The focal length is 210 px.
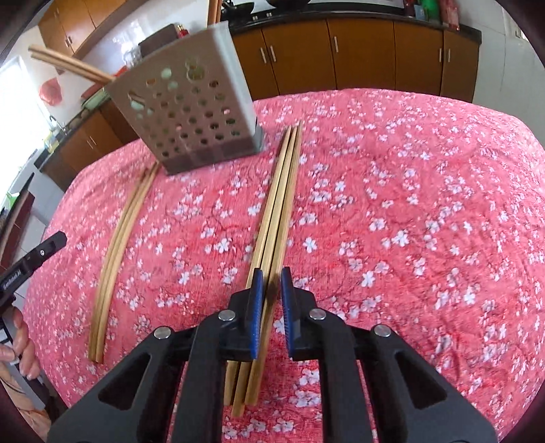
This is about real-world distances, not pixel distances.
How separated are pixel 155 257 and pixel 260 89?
1340 millimetres

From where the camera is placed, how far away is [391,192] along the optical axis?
0.15m

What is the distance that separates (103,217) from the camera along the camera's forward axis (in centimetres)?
23.4

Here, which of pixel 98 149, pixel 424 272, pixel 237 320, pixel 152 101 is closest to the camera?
pixel 237 320

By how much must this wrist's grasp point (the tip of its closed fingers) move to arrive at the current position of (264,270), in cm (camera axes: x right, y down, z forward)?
(-0.6, -0.4, 0.7)

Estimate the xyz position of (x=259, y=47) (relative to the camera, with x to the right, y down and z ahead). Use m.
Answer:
(-0.077, -1.017, 0.920)

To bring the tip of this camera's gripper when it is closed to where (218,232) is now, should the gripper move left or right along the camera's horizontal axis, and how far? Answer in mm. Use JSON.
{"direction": "left", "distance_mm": 45}

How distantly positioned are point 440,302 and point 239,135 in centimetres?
22.2

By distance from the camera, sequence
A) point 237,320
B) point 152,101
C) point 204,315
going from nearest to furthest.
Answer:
point 237,320, point 204,315, point 152,101

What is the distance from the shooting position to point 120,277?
0.16 meters

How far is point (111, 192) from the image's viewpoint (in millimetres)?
266

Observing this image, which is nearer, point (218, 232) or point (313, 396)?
point (313, 396)

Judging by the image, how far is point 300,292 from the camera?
0.315 feet

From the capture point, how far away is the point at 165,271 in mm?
156

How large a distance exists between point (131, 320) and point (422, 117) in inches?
15.44

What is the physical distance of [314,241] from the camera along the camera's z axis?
0.468 ft

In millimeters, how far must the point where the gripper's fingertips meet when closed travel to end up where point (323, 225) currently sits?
52

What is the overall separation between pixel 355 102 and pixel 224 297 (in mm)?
282

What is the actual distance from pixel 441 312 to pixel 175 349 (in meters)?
0.14

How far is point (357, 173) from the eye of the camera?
168 mm

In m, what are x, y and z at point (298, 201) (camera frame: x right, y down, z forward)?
(0.021, -0.016, 0.165)

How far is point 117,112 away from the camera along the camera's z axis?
1.24 metres

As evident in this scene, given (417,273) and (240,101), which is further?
(240,101)

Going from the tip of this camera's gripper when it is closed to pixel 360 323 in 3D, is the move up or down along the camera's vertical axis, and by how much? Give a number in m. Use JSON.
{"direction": "down", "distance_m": 0.023}

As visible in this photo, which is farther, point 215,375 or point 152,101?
point 152,101

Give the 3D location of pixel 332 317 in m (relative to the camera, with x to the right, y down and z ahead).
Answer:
(0.024, 0.038, 0.074)

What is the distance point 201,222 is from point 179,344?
0.408ft
